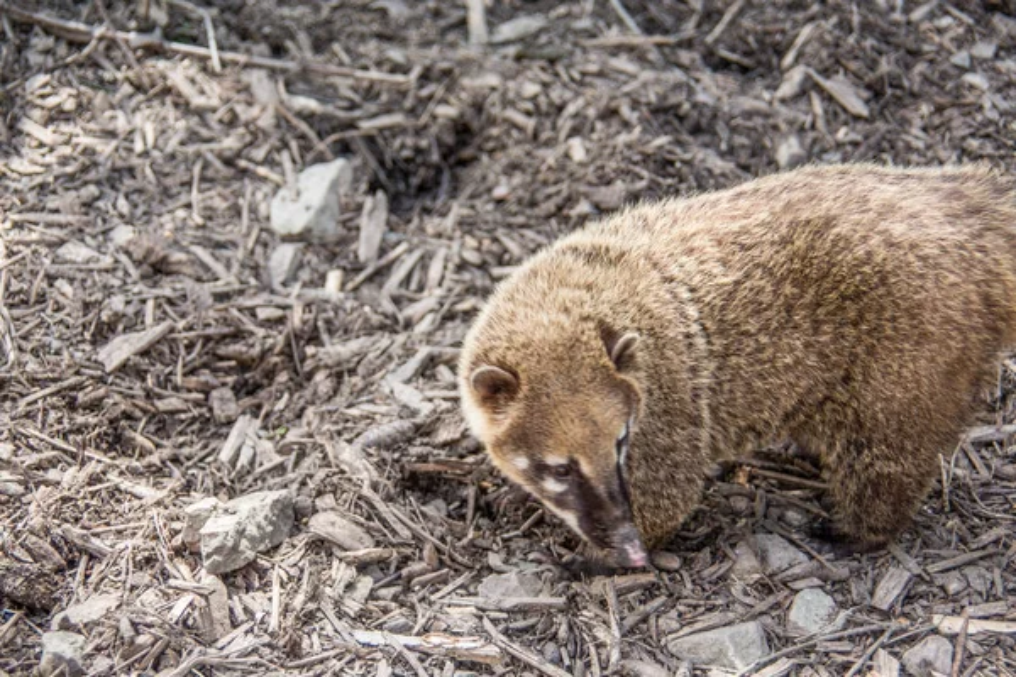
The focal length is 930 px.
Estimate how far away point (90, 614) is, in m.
4.113
